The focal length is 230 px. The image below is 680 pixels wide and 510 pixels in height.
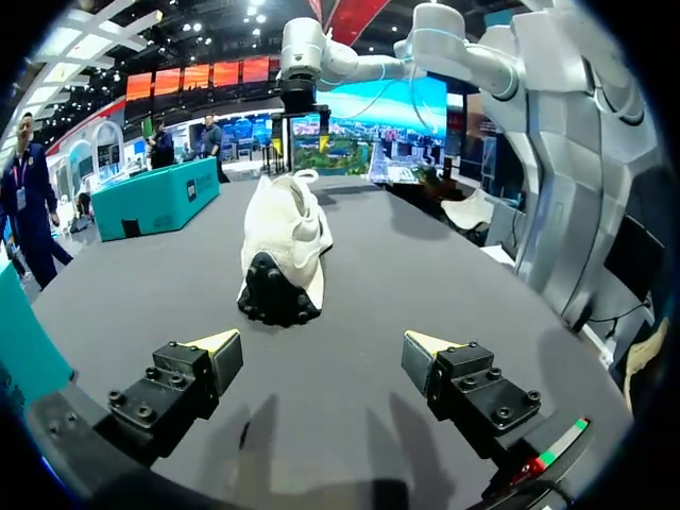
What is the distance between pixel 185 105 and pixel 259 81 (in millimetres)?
1900

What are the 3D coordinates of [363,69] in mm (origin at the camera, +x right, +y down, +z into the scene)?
(95, -566, 511)

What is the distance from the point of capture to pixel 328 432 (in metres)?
0.116

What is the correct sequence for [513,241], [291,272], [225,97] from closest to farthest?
1. [291,272]
2. [513,241]
3. [225,97]

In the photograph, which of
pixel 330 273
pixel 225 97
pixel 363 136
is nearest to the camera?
pixel 330 273

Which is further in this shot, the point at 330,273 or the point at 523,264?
the point at 523,264

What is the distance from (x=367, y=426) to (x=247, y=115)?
536.1 centimetres

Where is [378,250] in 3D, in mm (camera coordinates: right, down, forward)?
(74, -7, 357)

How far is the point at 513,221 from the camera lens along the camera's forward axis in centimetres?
82.4

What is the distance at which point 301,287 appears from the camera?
0.206m

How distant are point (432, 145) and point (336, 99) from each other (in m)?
1.550

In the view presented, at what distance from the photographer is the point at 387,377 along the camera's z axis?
157mm

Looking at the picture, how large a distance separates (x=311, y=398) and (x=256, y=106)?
18.232 feet

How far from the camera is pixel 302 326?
0.686 ft

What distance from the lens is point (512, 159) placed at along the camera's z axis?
0.931 m

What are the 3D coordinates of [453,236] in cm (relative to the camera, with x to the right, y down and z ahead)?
(25.0, -3.8, 42.1)

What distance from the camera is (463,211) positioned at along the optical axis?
181.2 centimetres

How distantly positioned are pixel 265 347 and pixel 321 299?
80 mm

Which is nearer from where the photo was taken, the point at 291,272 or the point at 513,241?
the point at 291,272

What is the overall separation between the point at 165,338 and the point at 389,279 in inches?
10.78

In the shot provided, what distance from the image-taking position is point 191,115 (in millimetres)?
3780

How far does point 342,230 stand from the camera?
1.409ft

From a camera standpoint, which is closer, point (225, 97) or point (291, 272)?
point (291, 272)
